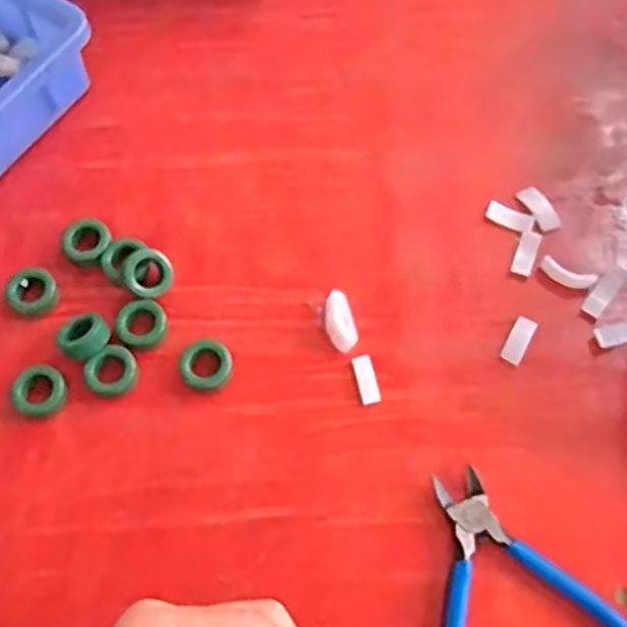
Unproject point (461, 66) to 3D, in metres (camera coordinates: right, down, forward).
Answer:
(0.110, -0.184, 0.585)

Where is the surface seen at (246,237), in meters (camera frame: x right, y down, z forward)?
(-0.044, -0.050, 0.520)

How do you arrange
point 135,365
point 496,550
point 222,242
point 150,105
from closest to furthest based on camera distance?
point 496,550, point 135,365, point 222,242, point 150,105

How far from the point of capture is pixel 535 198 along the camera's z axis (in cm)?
51.3

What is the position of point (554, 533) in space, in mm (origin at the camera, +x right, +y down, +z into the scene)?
(131, 120, 424)

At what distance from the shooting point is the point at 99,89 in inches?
22.57

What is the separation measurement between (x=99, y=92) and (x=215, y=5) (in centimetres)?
12.2

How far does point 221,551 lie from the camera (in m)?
0.425

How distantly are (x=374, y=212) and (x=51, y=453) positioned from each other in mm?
254

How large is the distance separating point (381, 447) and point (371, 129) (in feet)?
0.768

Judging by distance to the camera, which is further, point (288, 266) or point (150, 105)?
point (150, 105)

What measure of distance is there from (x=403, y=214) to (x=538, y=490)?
197mm

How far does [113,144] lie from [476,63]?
27.4cm

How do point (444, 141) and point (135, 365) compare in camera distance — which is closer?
point (135, 365)

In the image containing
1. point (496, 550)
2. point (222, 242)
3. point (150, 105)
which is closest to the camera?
point (496, 550)

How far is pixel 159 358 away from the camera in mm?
475

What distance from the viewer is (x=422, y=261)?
504mm

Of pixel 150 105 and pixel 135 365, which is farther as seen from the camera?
pixel 150 105

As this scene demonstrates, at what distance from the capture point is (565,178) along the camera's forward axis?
529mm

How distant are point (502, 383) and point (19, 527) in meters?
0.289

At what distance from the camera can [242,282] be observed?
1.649 ft

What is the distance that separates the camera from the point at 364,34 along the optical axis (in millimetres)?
600

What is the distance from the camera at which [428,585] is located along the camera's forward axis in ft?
1.365
